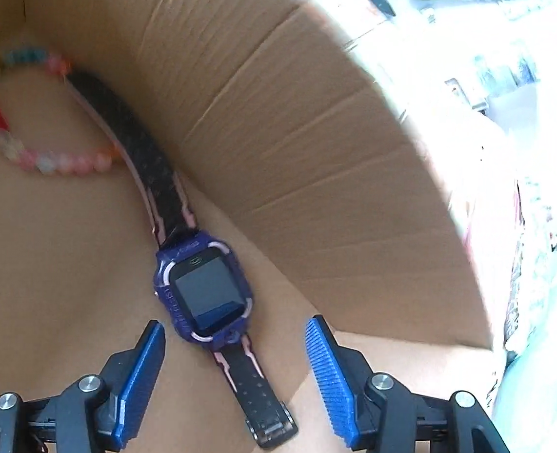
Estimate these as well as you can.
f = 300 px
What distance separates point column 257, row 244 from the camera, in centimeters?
17.0
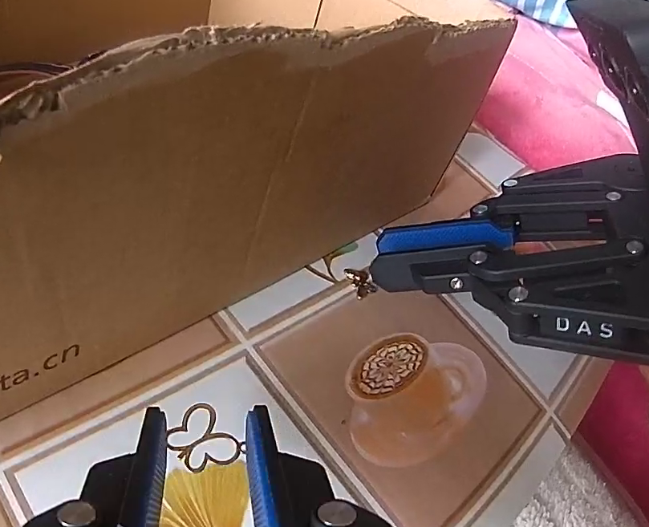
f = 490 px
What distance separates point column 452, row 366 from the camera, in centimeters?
19.7
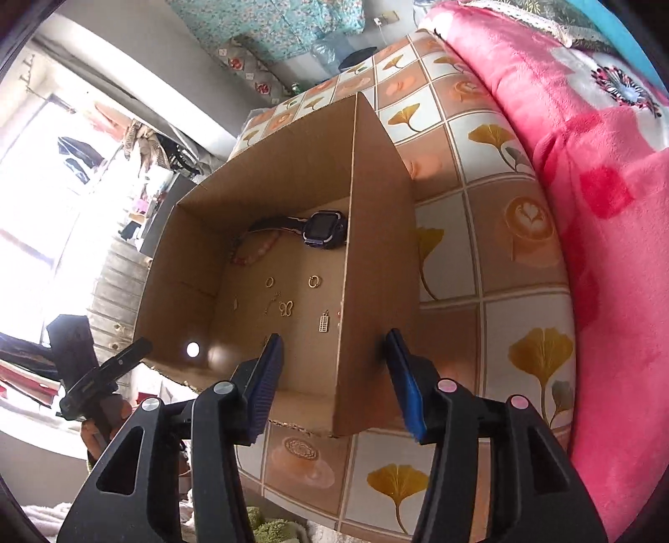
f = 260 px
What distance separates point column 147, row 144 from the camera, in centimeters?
140.0
